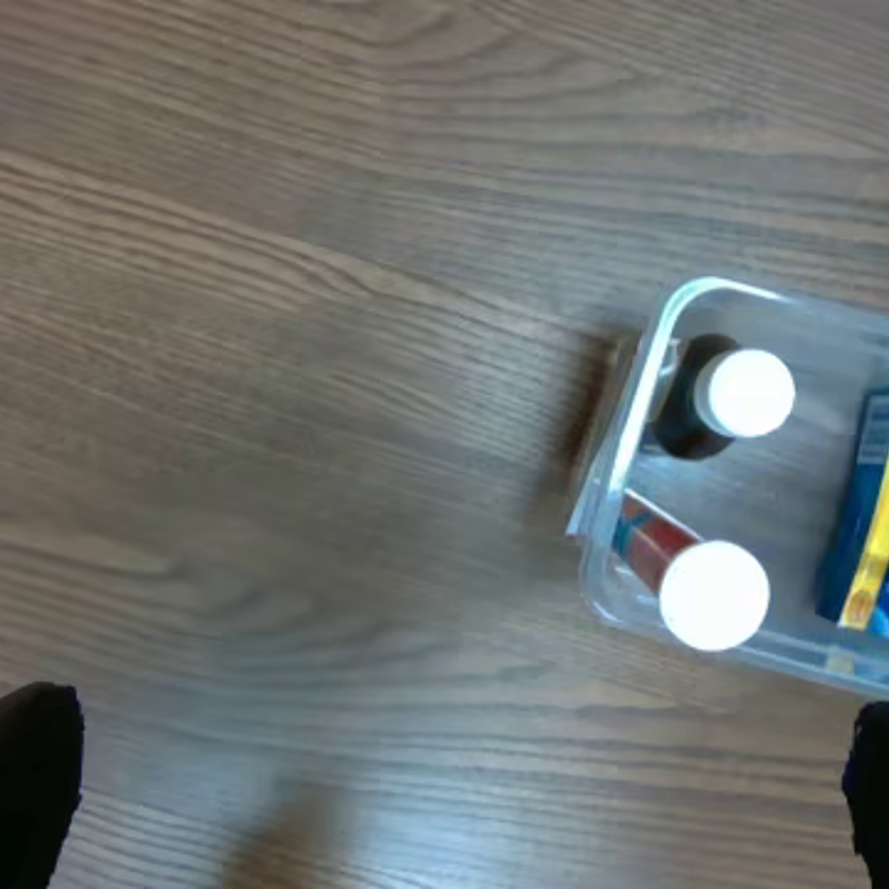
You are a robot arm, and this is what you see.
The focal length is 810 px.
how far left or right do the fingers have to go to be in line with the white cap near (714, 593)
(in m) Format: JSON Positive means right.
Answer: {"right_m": 0.078}
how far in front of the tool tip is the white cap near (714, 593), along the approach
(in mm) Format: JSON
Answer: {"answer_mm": 132}
